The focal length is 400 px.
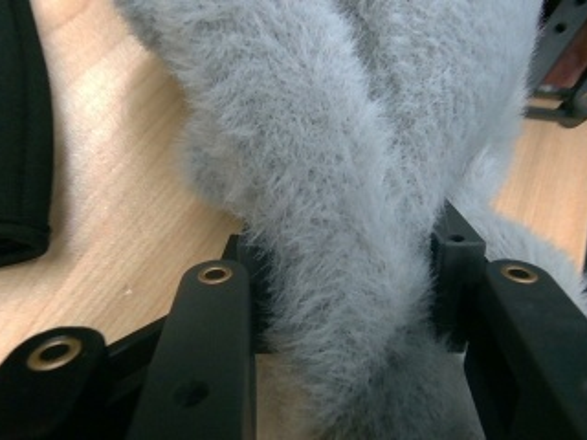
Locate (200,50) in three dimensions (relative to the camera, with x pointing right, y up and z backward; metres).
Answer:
(-0.018, 0.033, -0.079)

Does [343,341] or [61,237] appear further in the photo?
[61,237]

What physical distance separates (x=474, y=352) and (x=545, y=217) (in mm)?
138

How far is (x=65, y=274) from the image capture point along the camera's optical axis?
11.2 cm

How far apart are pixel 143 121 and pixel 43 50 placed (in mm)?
38

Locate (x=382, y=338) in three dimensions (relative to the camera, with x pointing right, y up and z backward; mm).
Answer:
(18, -24, -78)

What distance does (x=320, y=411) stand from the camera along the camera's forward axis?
0.254ft

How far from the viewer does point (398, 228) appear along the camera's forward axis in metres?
0.082

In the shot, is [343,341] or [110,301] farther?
[110,301]

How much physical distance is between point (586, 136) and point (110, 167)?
0.795ft

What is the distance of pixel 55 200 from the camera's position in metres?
0.118

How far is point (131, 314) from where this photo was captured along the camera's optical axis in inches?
4.50

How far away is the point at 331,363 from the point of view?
77mm

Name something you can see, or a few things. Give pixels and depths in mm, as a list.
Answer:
- sock (342, 184): 78 mm

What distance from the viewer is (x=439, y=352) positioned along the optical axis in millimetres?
84

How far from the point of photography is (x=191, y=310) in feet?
0.223

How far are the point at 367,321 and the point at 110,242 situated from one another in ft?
0.262

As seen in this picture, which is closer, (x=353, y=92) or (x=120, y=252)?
(x=353, y=92)
